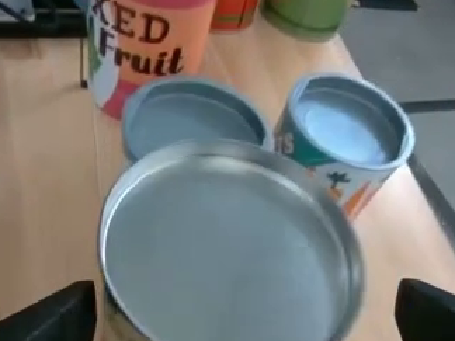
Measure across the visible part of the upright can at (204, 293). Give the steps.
Actual size ≈ 6.0 cm
Edge pixels: (104, 289), (359, 301)
Size in pixels = √((359 - 104)² + (301 - 289)²) = 255 px
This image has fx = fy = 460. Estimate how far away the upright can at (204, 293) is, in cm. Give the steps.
Depth = focal length × actual size / size in pixels = 460 × 6.0 / 255 = 10.8 cm
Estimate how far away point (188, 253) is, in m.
0.108
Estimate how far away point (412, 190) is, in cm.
28.4
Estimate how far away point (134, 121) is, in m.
0.186
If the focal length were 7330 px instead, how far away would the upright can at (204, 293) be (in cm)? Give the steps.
Depth = focal length × actual size / size in pixels = 7330 × 6.0 / 255 = 172.5 cm
